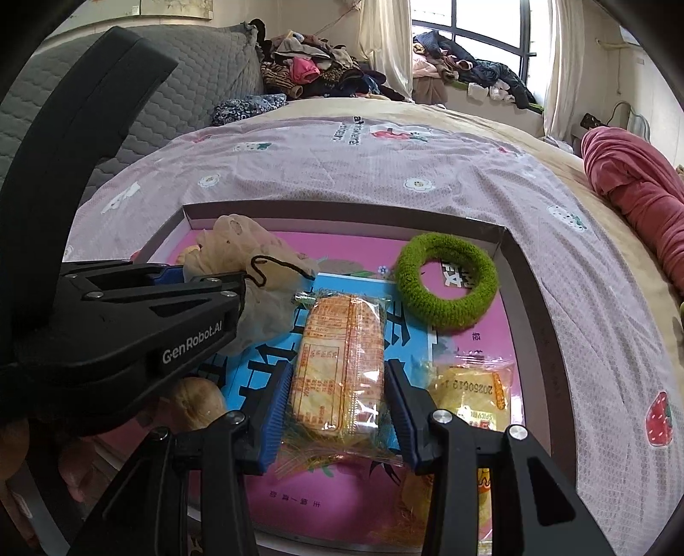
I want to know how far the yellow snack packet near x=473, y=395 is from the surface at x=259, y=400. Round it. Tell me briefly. That's roughly 9 cm.
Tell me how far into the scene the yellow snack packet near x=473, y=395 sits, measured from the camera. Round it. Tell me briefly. About 10 cm.
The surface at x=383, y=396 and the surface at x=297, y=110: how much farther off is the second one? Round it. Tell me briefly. About 69 cm.
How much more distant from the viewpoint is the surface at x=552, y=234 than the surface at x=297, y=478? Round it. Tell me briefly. The gap is 12 cm.
